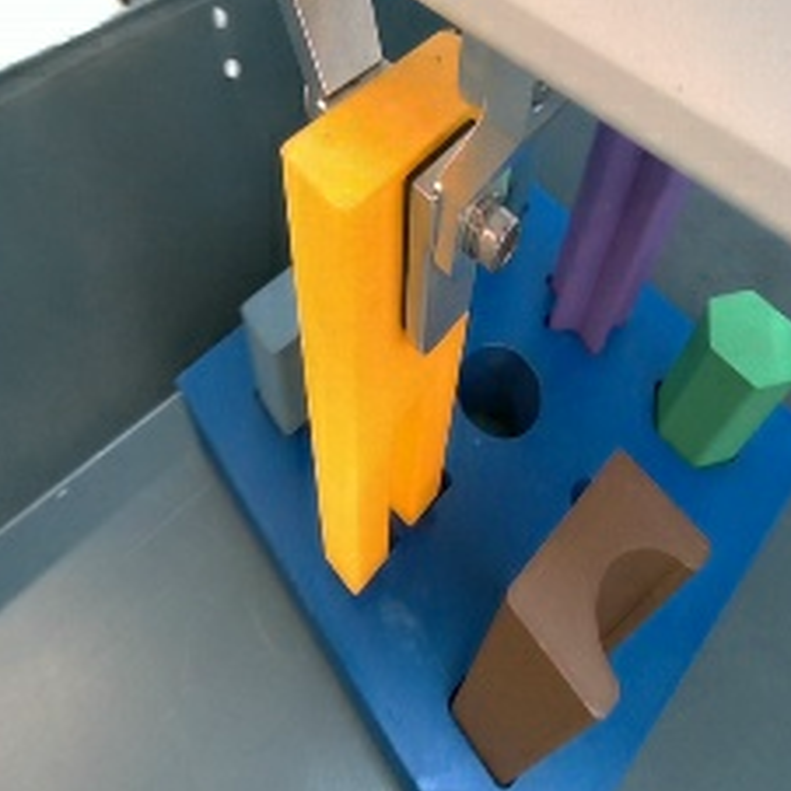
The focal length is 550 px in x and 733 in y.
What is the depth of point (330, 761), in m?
0.249
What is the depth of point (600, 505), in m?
0.140
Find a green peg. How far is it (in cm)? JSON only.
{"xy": [740, 376], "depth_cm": 22.2}
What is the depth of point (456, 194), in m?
0.109
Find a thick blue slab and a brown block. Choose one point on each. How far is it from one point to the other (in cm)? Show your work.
Thick blue slab: pixel (372, 656), depth ~ 22.1 cm
Brown block: pixel (579, 624), depth ~ 12.7 cm
Gap in the image plane ~ 6.3 cm
Depth gap = 22.1 - 12.7 = 9.4 cm
Total distance = sqrt(gap in the image plane**2 + depth gap**2) = sqrt(6.3**2 + 9.4**2) = 11.3 cm
